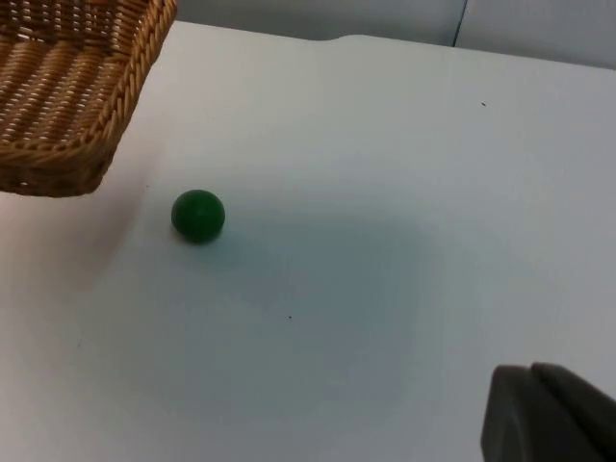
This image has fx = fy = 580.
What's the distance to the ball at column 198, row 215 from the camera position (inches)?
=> Around 18.9 inches
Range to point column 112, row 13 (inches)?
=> Around 19.1 inches
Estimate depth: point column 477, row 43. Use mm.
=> Around 771 millimetres
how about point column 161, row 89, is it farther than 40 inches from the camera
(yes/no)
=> No
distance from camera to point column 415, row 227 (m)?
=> Around 0.533 metres
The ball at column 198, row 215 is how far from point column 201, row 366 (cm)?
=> Around 12.5 centimetres
